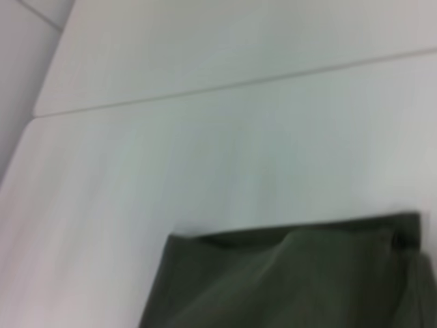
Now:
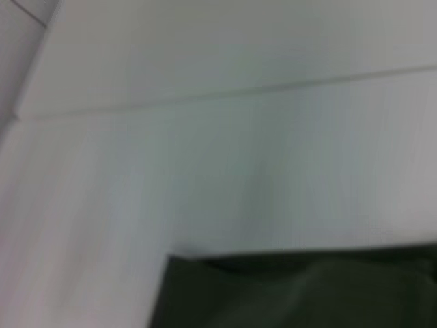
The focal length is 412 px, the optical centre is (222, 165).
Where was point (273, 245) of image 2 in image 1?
[262, 222]
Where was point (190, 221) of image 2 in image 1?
[191, 204]
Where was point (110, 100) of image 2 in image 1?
[121, 98]
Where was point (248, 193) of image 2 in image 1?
[241, 177]
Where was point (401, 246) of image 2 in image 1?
[369, 217]
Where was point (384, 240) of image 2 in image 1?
[355, 213]
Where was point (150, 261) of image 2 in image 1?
[157, 241]
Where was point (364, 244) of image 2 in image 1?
[338, 217]
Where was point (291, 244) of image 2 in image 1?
[277, 220]
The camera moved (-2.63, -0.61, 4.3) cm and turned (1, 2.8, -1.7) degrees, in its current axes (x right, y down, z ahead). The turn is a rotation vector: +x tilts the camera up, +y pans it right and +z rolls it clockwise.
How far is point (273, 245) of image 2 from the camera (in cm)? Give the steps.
In image 1: (262, 222)
Lens distortion: small
Corrected for the turn = (262, 222) rotated by (-1, -2.8, 1.7) degrees = (240, 230)
Disparity in x = 240 - 273 = -33 px
Pixels from centre = 240 - 222 = 18 px
Depth = (focal length * move right - pixels from centre * move ahead) / disparity = (412 * (-2.63) - 18 * 4.3) / (-33) = (-1083.56 - 77.4) / (-33) = -1160.96 / (-33) = 35.2 cm
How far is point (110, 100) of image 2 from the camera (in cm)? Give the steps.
In image 1: (121, 98)
Lens distortion: small
Corrected for the turn = (121, 98) rotated by (-1, -2.8, 1.7) degrees = (102, 101)
Disparity in x = 102 - 110 = -8 px, too small to triangulate
Depth ≈ 60.3 cm
